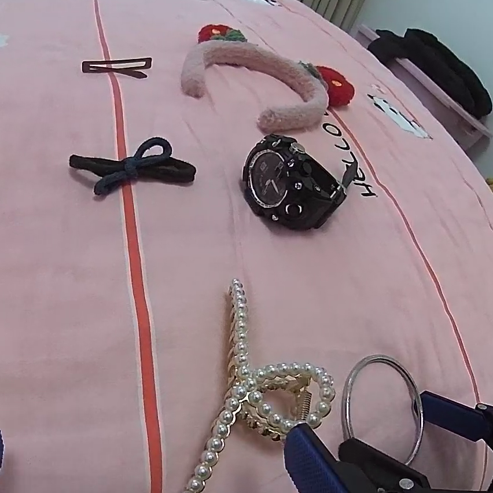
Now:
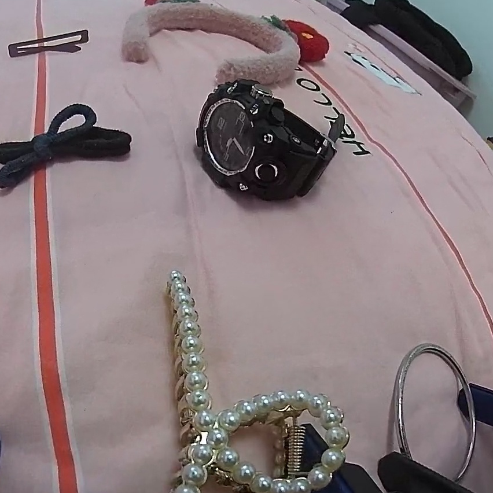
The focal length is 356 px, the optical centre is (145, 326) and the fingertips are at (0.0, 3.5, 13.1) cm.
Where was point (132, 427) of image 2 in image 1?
[196, 376]
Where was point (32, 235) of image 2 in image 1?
[124, 236]
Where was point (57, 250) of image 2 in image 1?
[144, 250]
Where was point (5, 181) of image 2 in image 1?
[102, 190]
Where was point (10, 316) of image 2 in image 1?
[111, 293]
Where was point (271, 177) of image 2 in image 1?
[296, 213]
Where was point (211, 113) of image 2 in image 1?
[256, 157]
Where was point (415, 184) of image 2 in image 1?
[409, 222]
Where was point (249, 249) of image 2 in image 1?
[276, 264]
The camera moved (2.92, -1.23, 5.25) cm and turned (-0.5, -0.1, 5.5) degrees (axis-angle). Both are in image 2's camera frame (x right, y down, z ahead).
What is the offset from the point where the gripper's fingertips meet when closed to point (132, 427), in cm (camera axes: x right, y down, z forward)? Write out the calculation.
In image 1: (196, 376)
Lens distortion: small
With the camera's turn undone = (196, 376) rotated by (0.5, 0.1, -5.5) degrees = (201, 368)
Parallax in x = 201 - 132 = 69 px
Pixels from centre = 201 - 145 = 56 px
Depth = (focal length × move right - pixels from centre × move ahead) / parallax = (356 × 2.92 - 56 × 5.25) / 69 = (1039.52 - 294) / 69 = 745.52 / 69 = 10.8 cm
Right of the camera = (x - centre x) × depth / focal length = (132 - 145) × 10.8 / 356 = -0.4 cm
Down from the camera = (y - centre y) × depth / focal length = (427 - 326) × 10.8 / 356 = 3.1 cm
Offset = (right, down, depth) - fingertips = (-0.4, 3.1, 10.8) - (0.0, 3.5, 13.1) = (-0.4, -0.4, -2.3) cm
Is that point where the fingertips would close? yes
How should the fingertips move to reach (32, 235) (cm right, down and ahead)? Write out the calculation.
In image 1: (124, 236)
Lens distortion: small
With the camera's turn undone = (124, 236) rotated by (0.5, 0.1, -5.5) degrees = (116, 235)
Parallax in x = 116 - 32 = 84 px
Pixels from centre = 116 - 145 = -29 px
Depth = (focal length × move right - pixels from centre × move ahead) / parallax = (356 × 2.92 - (-29) × 5.25) / 84 = (1039.52 - (-152.25)) / 84 = 1191.77 / 84 = 14.2 cm
Right of the camera ≈ -4.8 cm
Down from the camera ≈ -3.9 cm
Offset = (right, down, depth) - fingertips = (-4.8, -3.9, 14.2) - (0.0, 3.5, 13.1) = (-4.8, -7.4, 1.1) cm
Is that point where the fingertips would close? no
